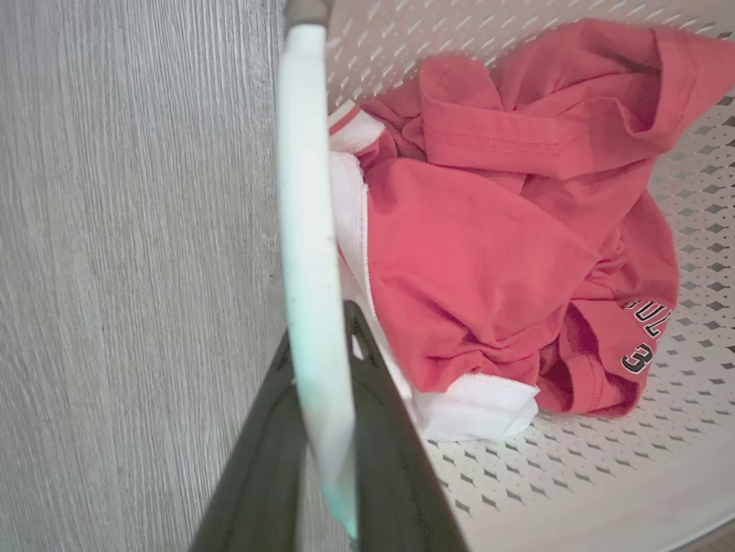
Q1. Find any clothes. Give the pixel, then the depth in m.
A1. <486, 253>, 0.188 m

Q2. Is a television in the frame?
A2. No.

